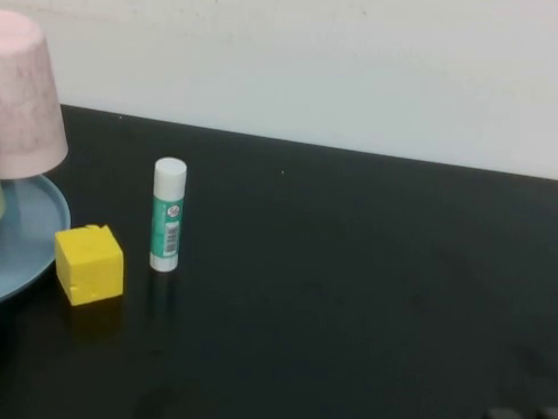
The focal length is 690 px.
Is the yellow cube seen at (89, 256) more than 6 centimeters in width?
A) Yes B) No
B)
